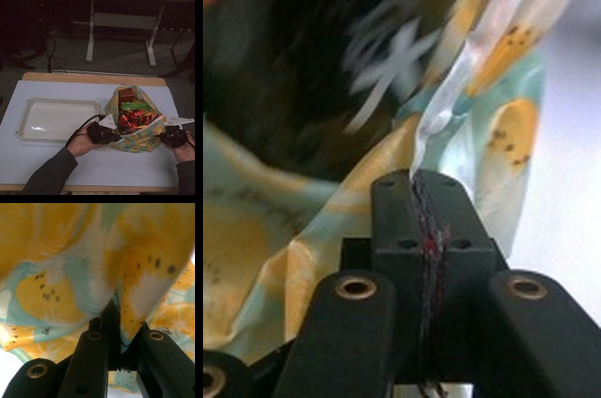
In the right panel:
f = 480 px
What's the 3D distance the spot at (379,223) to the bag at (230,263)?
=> 82 mm
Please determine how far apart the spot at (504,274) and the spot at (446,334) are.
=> 15 mm
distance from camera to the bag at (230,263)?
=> 152 mm
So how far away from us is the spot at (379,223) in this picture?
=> 90 mm
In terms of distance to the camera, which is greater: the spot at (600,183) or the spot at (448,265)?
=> the spot at (600,183)
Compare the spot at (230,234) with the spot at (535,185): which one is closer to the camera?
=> the spot at (230,234)
